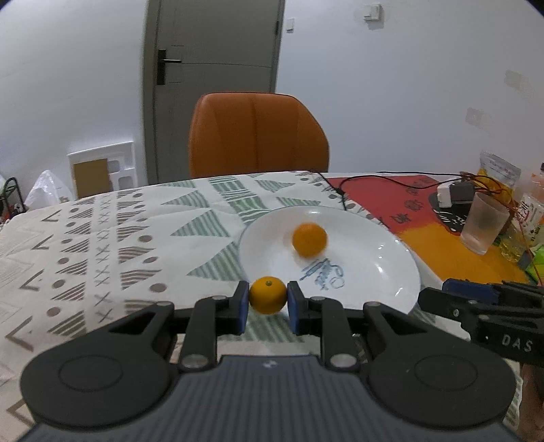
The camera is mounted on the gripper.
Which direction, right or left, gets the small yellow fruit @ [267, 292] over to the patterned cloth @ [82, 264]?

Left.

With respect to the camera, is the patterned cloth @ [82, 264] moved farther or closer when it's brought to the small yellow fruit @ [267, 292]?

Closer.

Does the small orange @ [308, 237] come in wider than 7 centimeters? (yes/no)

No.

From where the camera sits, is the small yellow fruit @ [267, 292] farther or closer than the small orange @ [308, 237]?

Closer.

To end up at the small orange @ [308, 237], should the patterned cloth @ [82, 264] be nudged left or right?

Right.

